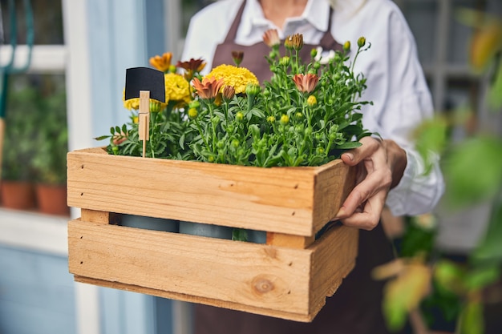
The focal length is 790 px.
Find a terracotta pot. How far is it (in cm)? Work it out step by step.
Location: (52, 199)
Edge pixels: (37, 184), (69, 215)
Apparent size = sqrt((69 - 37)^2 + (215 - 184)^2) = 45 px
Real size ≈ 12.1 cm
Depth = focal length * real size / apparent size = 790 * 12.1 / 45 = 212.4 cm
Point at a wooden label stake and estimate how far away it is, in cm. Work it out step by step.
Location: (144, 118)
Edge pixels: (143, 157), (144, 90)
Apparent size = sqrt((144 - 143)^2 + (157 - 90)^2) = 67 px
Real size ≈ 9.5 cm
Depth = focal length * real size / apparent size = 790 * 9.5 / 67 = 112.0 cm
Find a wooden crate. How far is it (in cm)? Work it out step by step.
Location: (209, 259)
Edge pixels: (72, 220), (356, 249)
Apparent size = sqrt((356 - 72)^2 + (249 - 220)^2) = 285 px
Real size ≈ 39.7 cm
Depth = focal length * real size / apparent size = 790 * 39.7 / 285 = 110.0 cm
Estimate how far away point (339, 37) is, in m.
1.477
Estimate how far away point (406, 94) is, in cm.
144.5
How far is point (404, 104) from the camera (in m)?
1.438
